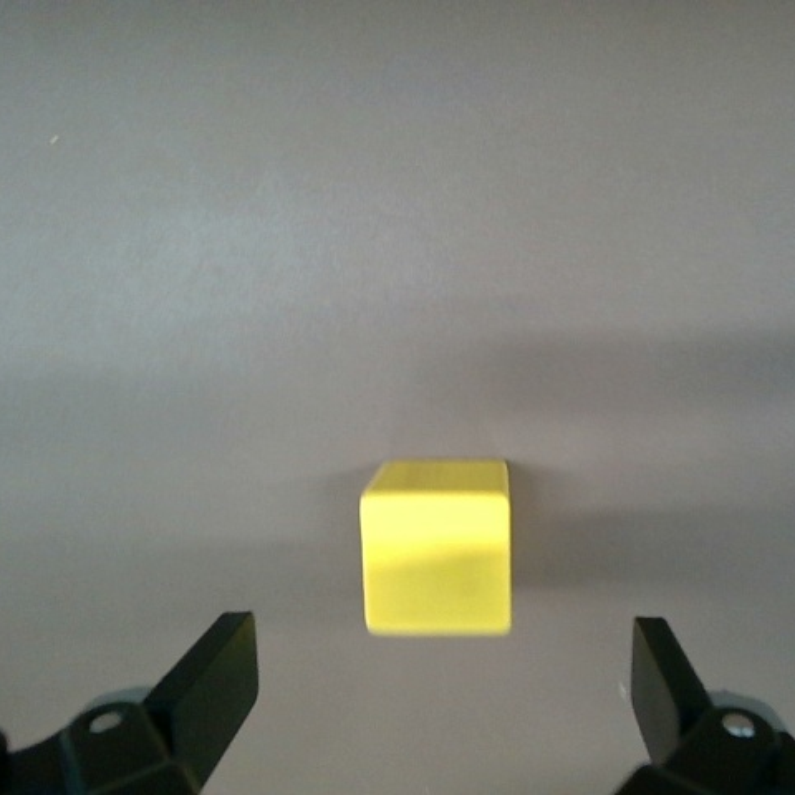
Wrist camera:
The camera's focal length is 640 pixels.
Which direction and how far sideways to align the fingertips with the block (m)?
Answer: 0.007 metres to the left
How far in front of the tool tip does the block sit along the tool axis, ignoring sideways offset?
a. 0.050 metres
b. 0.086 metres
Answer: a
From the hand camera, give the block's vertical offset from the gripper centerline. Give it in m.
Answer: 0.005 metres up
